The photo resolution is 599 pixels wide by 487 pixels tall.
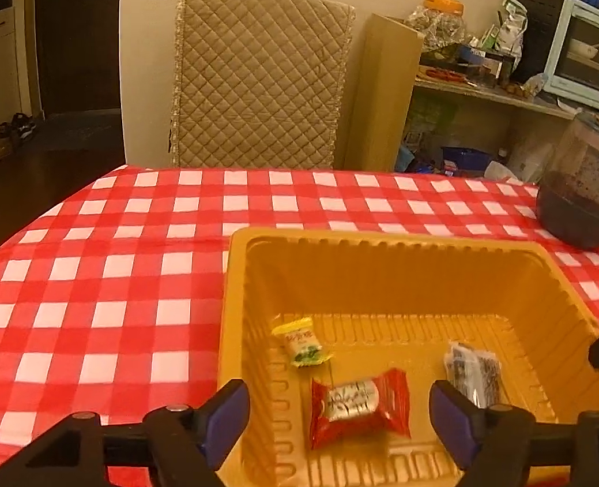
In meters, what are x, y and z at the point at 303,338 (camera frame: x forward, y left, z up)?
(0.305, -0.002, -0.069)

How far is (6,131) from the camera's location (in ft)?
7.19

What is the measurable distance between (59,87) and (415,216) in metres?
3.01

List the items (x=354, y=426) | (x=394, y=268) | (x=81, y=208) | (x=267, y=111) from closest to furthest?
1. (x=354, y=426)
2. (x=394, y=268)
3. (x=81, y=208)
4. (x=267, y=111)

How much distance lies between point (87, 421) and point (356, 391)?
186 millimetres

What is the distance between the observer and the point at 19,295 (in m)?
0.33

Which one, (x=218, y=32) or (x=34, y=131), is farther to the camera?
(x=34, y=131)

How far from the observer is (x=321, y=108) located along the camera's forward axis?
1.07 meters

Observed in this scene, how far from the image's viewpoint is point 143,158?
1.33 meters

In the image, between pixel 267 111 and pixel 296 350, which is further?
pixel 267 111

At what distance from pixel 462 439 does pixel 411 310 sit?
259 mm

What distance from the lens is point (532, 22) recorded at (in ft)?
3.27

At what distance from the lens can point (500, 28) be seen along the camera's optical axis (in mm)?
1071

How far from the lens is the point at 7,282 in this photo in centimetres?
33.6

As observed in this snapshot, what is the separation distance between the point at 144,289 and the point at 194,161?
79.2 centimetres

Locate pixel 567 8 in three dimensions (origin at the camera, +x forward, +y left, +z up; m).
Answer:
(0.851, -0.682, 0.647)

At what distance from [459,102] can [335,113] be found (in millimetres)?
501

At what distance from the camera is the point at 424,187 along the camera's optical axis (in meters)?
0.55

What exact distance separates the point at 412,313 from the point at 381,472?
0.15 m

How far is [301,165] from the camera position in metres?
1.14

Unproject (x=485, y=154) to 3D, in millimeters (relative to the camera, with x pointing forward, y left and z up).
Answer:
(1246, -576, 291)

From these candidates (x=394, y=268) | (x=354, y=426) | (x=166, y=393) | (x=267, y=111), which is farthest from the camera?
(x=267, y=111)

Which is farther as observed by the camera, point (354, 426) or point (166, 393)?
point (166, 393)
